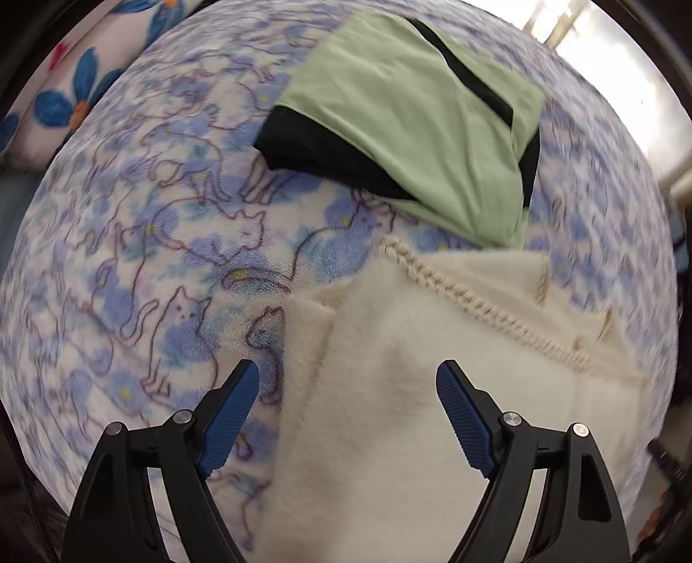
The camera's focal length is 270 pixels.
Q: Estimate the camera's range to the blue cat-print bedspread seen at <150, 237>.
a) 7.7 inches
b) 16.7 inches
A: a
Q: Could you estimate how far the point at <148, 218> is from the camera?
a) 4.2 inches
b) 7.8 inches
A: b
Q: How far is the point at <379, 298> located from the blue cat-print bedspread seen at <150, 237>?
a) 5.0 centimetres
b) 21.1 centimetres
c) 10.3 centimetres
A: b
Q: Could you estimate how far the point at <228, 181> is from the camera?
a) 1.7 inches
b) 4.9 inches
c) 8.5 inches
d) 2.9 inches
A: c
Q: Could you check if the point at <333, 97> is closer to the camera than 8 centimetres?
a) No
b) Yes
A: a
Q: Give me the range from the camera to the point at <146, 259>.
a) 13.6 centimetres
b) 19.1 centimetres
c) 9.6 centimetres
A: b
